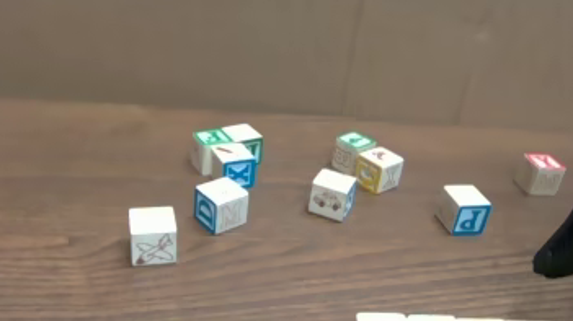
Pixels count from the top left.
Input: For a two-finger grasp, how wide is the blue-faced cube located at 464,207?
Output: The real-world width of the blue-faced cube located at 464,207 is close to 4.2 cm.
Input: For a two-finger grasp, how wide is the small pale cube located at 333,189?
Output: The real-world width of the small pale cube located at 333,189 is close to 3.5 cm.
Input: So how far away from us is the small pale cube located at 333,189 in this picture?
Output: The camera sees the small pale cube located at 333,189 at a depth of 43.3 cm.
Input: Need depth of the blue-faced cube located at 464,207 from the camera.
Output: The distance from the camera to the blue-faced cube located at 464,207 is 43.2 cm.
